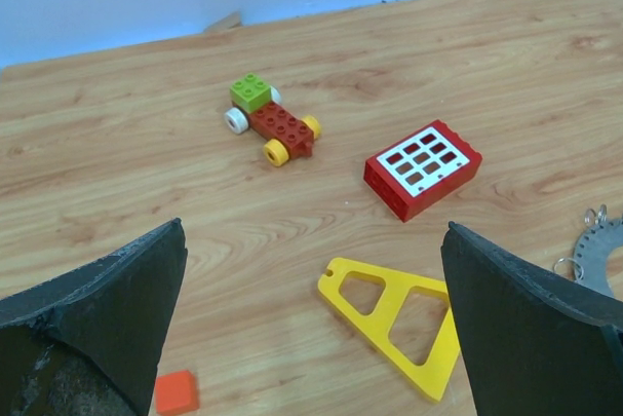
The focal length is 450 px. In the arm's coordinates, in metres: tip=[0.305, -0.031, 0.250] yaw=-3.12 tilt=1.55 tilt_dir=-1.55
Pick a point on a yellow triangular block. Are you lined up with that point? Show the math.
Yellow triangular block: pixel (429, 376)
Spot straight below the gripper: (324, 393)
Gap right in the picture ≈ 0.079 m
Gap up in the picture ≈ 0.009 m
Picture right, in the arm's axes = (cos(yaw), sin(yaw)) = (cos(-3.12), sin(-3.12)) = (-1.000, -0.022)
Picture up, in the arm's axes = (-sin(yaw), cos(yaw)) = (0.022, -1.000)
Move = gap right × picture right + gap up × picture up = 0.079 × (-1.000, -0.022) + 0.009 × (0.022, -1.000) = (-0.079, -0.011) m
New position = tip + move = (0.305, -0.031) + (-0.079, -0.011) = (0.226, -0.042) m
Length of the move = √((-0.079)² + (-0.011)²) = 0.080 m
Lined up (within 0.02 m)? 0.080 ≥ 0.02, so no
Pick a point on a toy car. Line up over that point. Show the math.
Toy car: pixel (257, 113)
Spot straight below the gripper: (324, 393)
Gap right in the picture ≈ -0.070 m
Gap up in the picture ≈ 0.265 m
Picture right, in the arm's axes = (cos(yaw), sin(yaw)) = (cos(-3.12), sin(-3.12)) = (-1.000, -0.022)
Picture up, in the arm's axes = (-sin(yaw), cos(yaw)) = (0.022, -1.000)
Move = gap right × picture right + gap up × picture up = -0.070 × (-1.000, -0.022) + 0.265 × (0.022, -1.000) = (0.076, -0.263) m
New position = tip + move = (0.305, -0.031) + (0.076, -0.263) = (0.381, -0.294) m
Length of the move = √(0.076² + (-0.263)²) = 0.274 m
Lined up to begin with (within 0.02 m)? 0.274 ≥ 0.02, so no
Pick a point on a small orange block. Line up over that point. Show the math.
Small orange block: pixel (174, 391)
Spot straight below the gripper: (324, 393)
Gap right in the picture ≈ -0.107 m
Gap up in the picture ≈ -0.005 m
Picture right, in the arm's axes = (cos(yaw), sin(yaw)) = (cos(-3.12), sin(-3.12)) = (-1.000, -0.022)
Picture up, in the arm's axes = (-sin(yaw), cos(yaw)) = (0.022, -1.000)
Move = gap right × picture right + gap up × picture up = -0.107 × (-1.000, -0.022) + (-0.005) × (0.022, -1.000) = (0.107, 0.007) m
New position = tip + move = (0.305, -0.031) + (0.107, 0.007) = (0.412, -0.024) m
Length of the move = √(0.107² + 0.007²) = 0.107 m
Lined up to begin with (within 0.02 m)? 0.107 ≥ 0.02, so no
